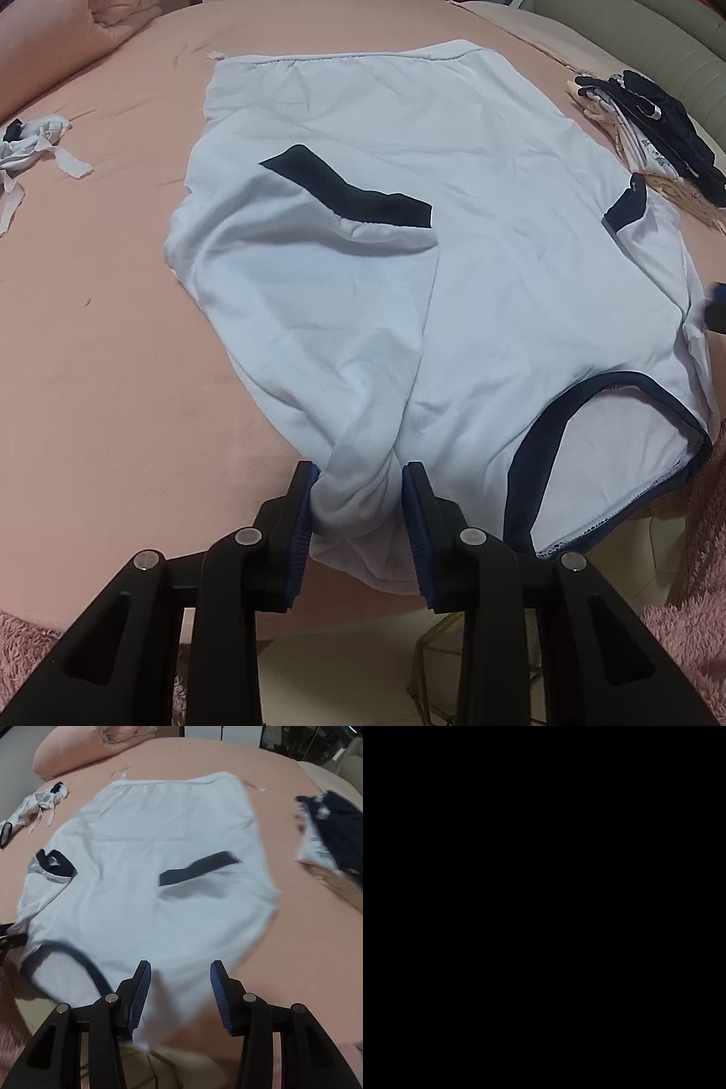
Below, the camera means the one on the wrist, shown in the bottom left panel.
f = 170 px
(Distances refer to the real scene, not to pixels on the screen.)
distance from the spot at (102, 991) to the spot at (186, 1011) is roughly 3.6 inches
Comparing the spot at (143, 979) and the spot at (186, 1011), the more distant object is the spot at (186, 1011).
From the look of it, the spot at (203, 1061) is 4.8 inches from the camera.
